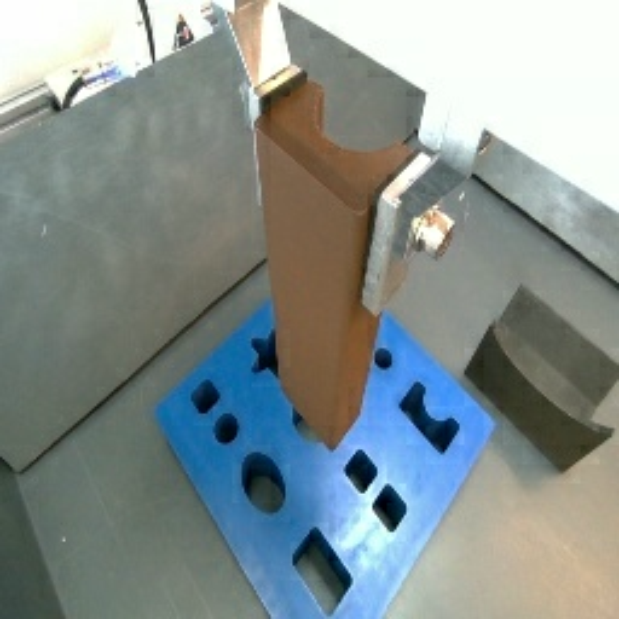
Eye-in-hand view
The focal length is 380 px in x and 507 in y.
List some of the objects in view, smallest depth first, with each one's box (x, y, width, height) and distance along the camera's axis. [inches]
blue board with holes: [157, 305, 336, 314]; 12.4 in
dark gray curved block: [467, 288, 152, 184]; 16.7 in

